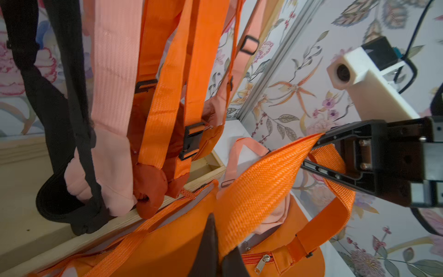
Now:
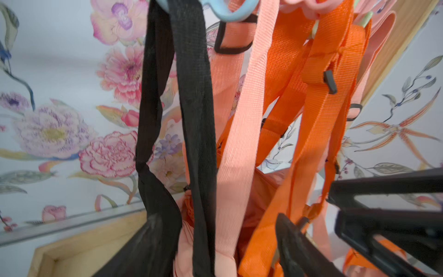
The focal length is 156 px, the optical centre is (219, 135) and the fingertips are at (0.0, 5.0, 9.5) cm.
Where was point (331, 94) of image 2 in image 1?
out of view
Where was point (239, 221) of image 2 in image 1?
[129, 101]
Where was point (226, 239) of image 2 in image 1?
[114, 114]
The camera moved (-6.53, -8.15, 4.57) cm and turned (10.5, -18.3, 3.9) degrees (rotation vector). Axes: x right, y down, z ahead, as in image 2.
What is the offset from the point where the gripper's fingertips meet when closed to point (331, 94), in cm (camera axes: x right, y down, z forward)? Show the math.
Same point in image 1: out of view, so can't triangulate
Estimated depth ≈ 12.6 cm
Right of the camera ≈ 9.1 cm
Down from the camera ≈ -3.1 cm
Offset = (right, down, depth) - fingertips = (9.1, -3.1, 12.6) - (0.0, 5.0, 9.5) = (9.1, -8.1, 3.1) cm
Would closing now pinch that exact spot? no
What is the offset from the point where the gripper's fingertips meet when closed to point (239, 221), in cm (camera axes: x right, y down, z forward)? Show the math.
Same point in image 1: (129, 101)
Lens distortion: small
With the camera's turn undone = (129, 101) rotated by (-10.5, 18.3, -3.9) degrees = (187, 136)
Disparity in y = 136 - 221 = -85 px
Pixels from centre = 136 - 135 = 1 px
Depth = (focal length · move down - pixels from centre · move ahead) / disparity = (156 · (-8.15) - 1 · 4.57) / (-85) = (-1271.4 - 4.57) / (-85) = -1275.97 / (-85) = 15.0 cm
Right of the camera ≈ 2.0 cm
Down from the camera ≈ 7.8 cm
Offset = (right, down, depth) - fingertips = (2.0, 7.8, 15.0) - (0.0, 5.0, 9.5) = (2.0, 2.8, 5.5) cm
Would closing now pinch that exact spot? no
